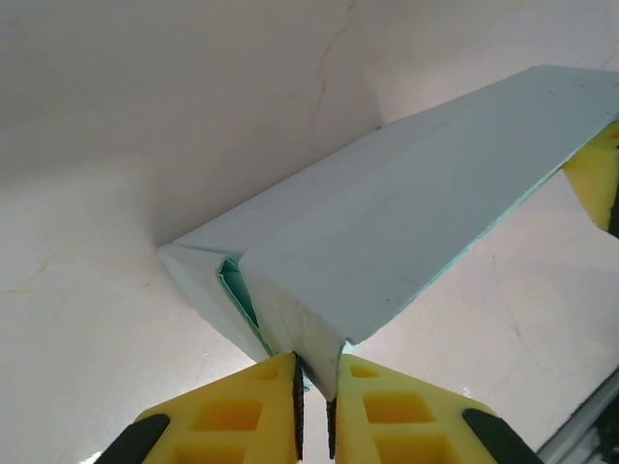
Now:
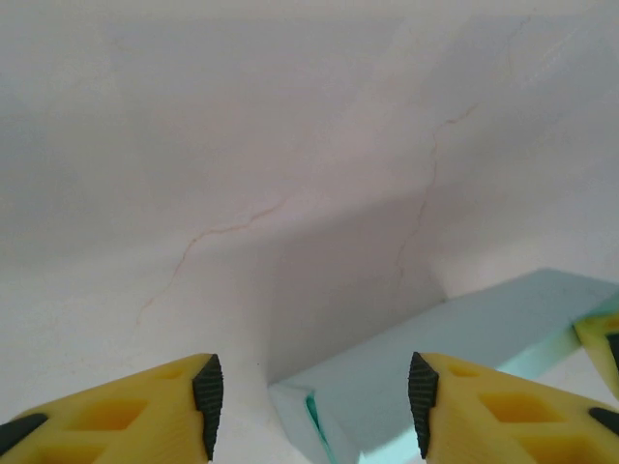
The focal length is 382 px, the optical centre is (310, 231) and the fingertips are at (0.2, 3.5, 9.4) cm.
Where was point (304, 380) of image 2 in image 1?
[209, 239]
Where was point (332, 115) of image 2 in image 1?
out of view
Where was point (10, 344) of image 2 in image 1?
out of view
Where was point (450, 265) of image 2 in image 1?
[389, 81]
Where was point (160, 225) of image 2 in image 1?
out of view
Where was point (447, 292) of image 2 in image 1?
[383, 116]
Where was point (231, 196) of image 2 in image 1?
out of view
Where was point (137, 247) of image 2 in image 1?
out of view
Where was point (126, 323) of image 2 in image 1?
out of view
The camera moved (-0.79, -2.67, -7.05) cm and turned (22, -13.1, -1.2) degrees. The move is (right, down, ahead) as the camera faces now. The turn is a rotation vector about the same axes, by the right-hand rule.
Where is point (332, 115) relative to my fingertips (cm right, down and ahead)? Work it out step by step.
Match in image 1: out of view, so can't triangulate
Depth by eye: about 32.5 cm
Right of the camera = (x - centre x) * depth / focal length = (332 - 310) * 32.5 / 382 = 1.9 cm
Down from the camera = (y - centre y) * depth / focal length = (115 - 231) * 32.5 / 382 = -9.9 cm
Offset = (right, down, depth) - fingertips = (1.9, -9.9, 32.5) - (0.2, 3.5, 9.4) = (1.7, -13.4, 23.1) cm
Between the fingers? no
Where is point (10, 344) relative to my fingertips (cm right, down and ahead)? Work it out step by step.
Match in image 1: out of view, so can't triangulate
Depth by eye: about 21.8 cm
Right of the camera: about -17.4 cm
Down from the camera: about 6.6 cm
Offset = (right, down, depth) - fingertips = (-17.4, 6.6, 21.8) - (0.2, 3.5, 9.4) = (-17.6, 3.1, 12.4) cm
Between the fingers? no
